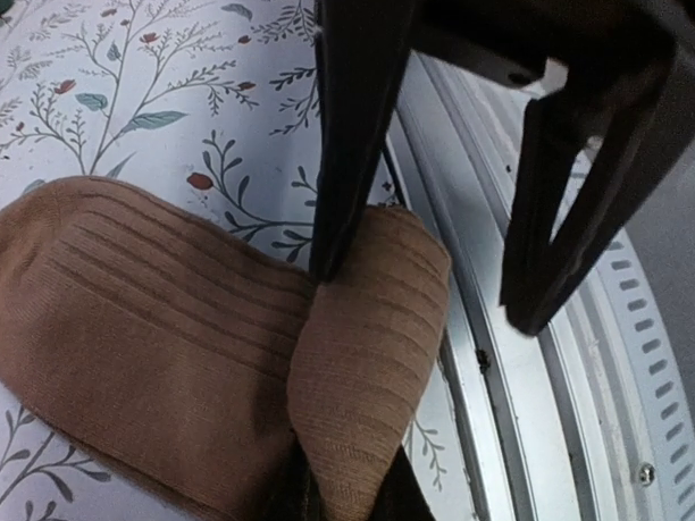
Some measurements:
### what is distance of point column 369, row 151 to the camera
about 6.7 cm

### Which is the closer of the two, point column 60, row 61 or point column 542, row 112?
point column 542, row 112

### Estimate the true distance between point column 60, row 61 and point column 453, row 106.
about 22.4 cm

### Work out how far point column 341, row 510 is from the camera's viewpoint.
about 6.3 cm

